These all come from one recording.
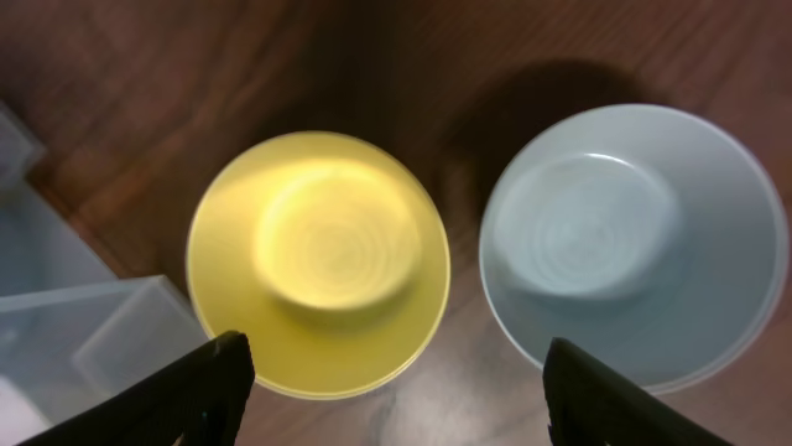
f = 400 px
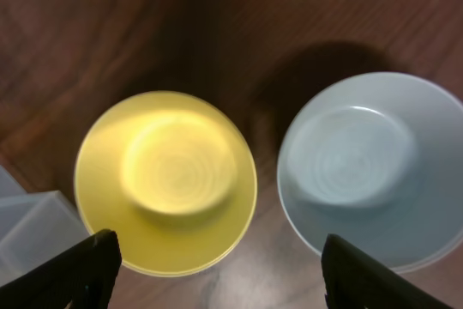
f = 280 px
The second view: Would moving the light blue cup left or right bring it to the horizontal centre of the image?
Left.
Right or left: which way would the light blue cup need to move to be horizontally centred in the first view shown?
Left.
